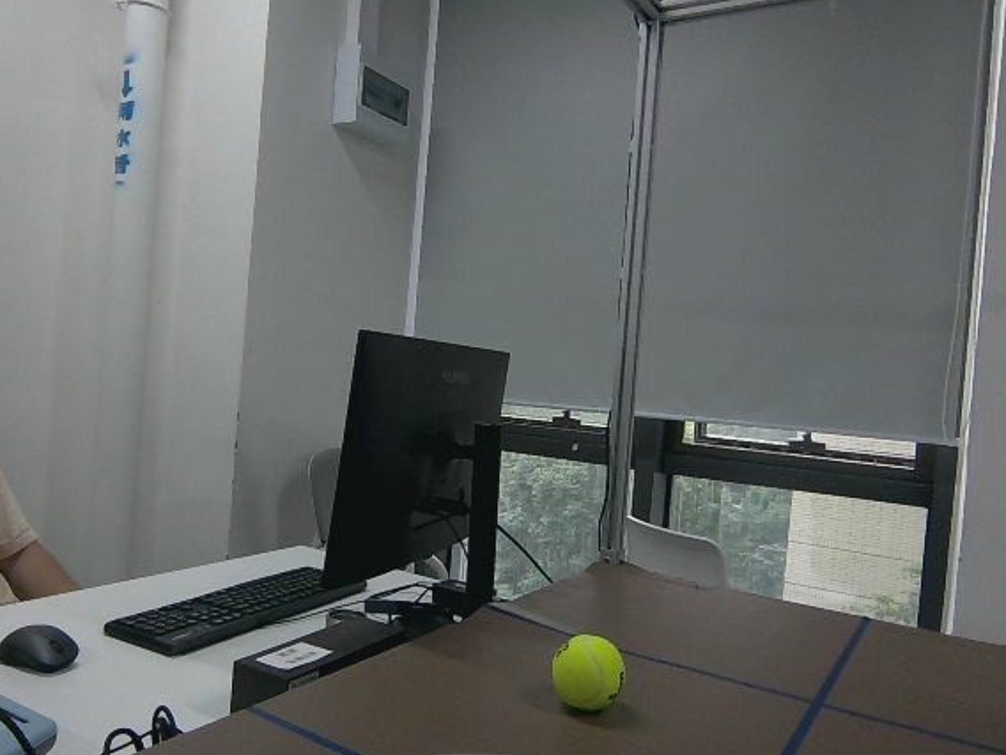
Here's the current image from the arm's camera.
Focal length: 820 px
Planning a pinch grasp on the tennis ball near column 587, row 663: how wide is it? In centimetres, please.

6.6 centimetres.

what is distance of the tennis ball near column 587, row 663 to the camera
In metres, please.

0.765 metres.

